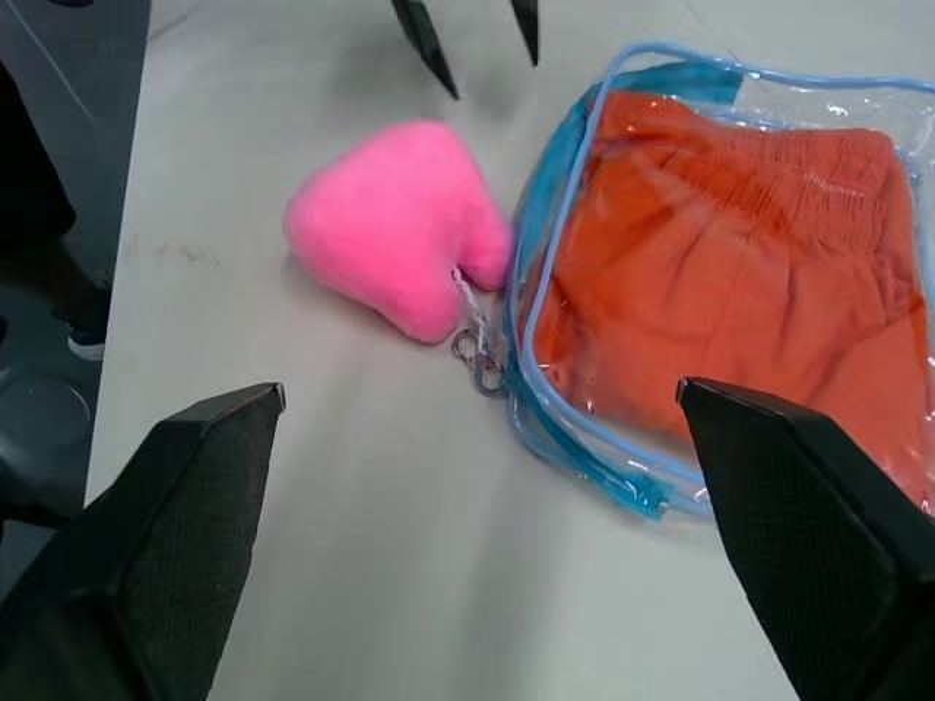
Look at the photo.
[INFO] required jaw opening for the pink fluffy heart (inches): 3.2
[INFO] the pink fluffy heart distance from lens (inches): 9.1
